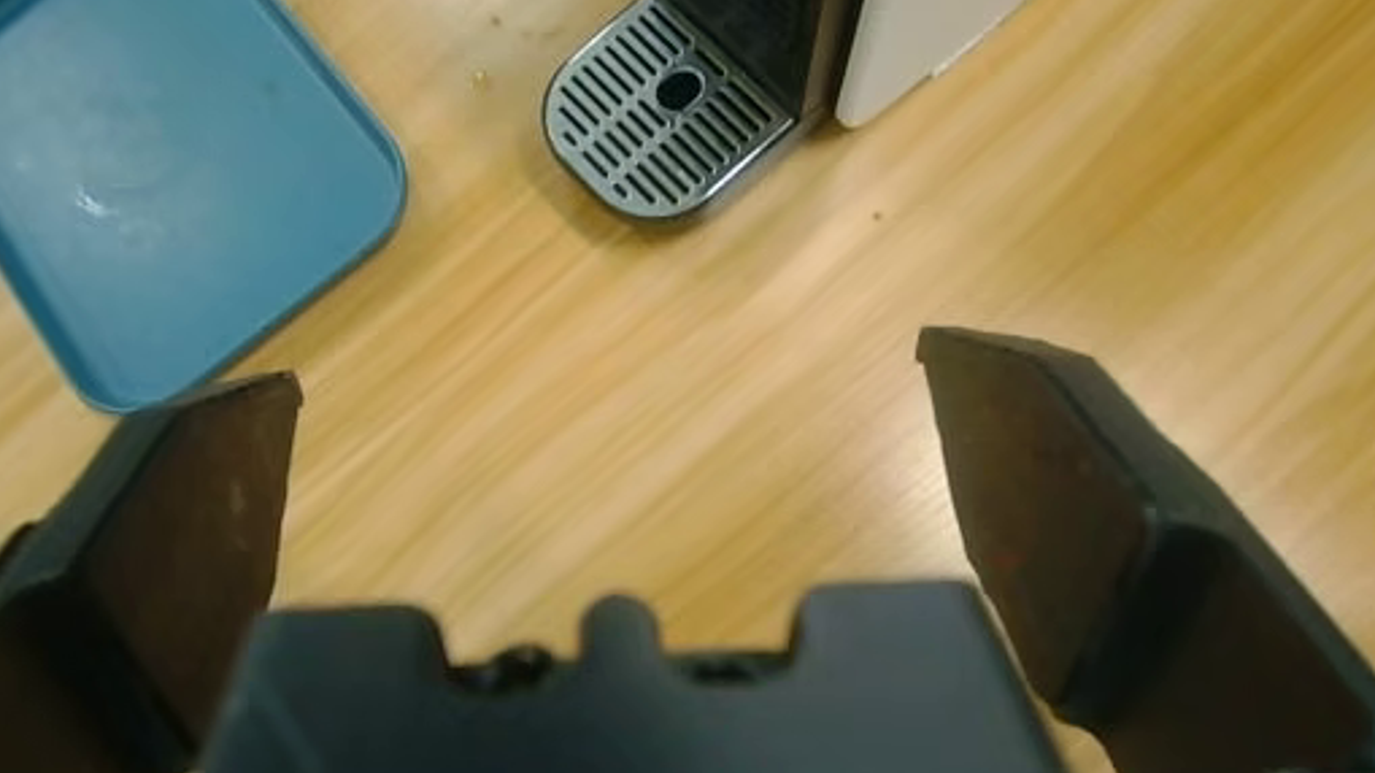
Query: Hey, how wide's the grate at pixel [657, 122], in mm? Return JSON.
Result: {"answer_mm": 80}
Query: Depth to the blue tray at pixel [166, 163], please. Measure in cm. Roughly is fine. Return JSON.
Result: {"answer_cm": 36}
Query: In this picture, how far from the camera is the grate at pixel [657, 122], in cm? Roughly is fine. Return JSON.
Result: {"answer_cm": 31}
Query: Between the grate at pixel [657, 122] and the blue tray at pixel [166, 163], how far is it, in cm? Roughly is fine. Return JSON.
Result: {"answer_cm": 22}
